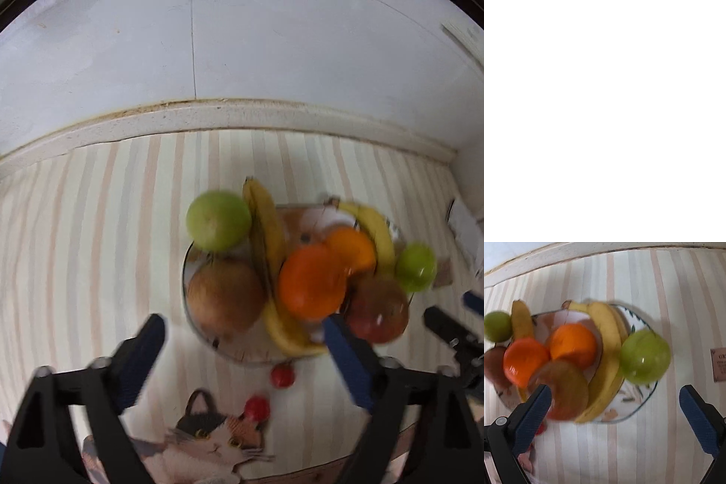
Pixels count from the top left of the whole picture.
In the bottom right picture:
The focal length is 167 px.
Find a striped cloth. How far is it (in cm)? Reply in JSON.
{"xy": [691, 286], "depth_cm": 24.7}
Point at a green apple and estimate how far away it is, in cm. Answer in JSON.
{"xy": [644, 356], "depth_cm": 15.7}
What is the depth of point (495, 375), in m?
0.191
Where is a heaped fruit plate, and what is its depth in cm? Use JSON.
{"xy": [643, 399], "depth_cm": 18.7}
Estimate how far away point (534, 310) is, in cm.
28.9
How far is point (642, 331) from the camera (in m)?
0.168
